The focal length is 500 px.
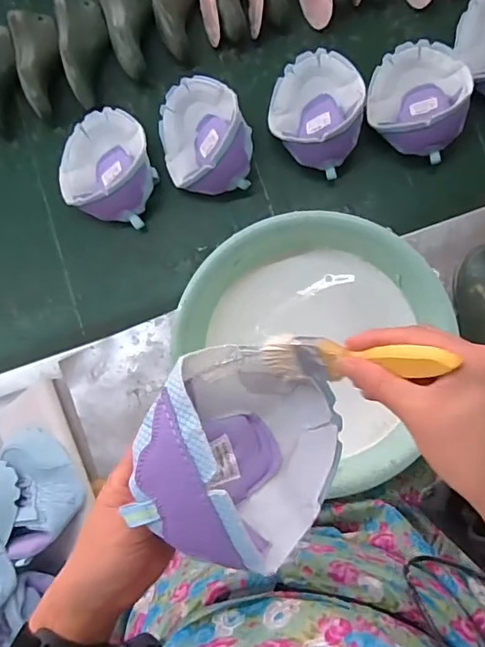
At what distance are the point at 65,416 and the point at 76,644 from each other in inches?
15.11

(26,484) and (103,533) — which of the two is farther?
(26,484)

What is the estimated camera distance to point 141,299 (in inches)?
28.49

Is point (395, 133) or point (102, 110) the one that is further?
point (102, 110)

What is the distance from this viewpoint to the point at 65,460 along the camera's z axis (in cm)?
65.2

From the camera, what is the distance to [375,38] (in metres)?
0.708

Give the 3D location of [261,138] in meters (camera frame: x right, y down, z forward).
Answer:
(0.028, -0.260, 0.715)

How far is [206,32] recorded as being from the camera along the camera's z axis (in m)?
0.740

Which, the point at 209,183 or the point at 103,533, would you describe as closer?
the point at 103,533

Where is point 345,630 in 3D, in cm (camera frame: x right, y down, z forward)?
(5.9, 17.4, 27.5)

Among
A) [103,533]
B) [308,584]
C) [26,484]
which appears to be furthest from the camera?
[26,484]

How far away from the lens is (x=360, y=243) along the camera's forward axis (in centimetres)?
56.9

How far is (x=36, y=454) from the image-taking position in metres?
0.645

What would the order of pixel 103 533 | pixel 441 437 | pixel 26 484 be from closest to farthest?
1. pixel 441 437
2. pixel 103 533
3. pixel 26 484

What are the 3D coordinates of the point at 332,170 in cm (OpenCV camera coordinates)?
(12.3, -20.7, 67.8)

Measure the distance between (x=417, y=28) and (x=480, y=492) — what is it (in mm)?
683

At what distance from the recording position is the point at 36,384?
27.17 inches

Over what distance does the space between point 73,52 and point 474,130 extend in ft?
1.833

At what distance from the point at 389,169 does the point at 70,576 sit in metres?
0.609

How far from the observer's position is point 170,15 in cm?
69.6

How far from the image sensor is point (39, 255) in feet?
2.439

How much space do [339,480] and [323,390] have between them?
0.185 metres

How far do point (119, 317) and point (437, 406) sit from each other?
0.530 metres
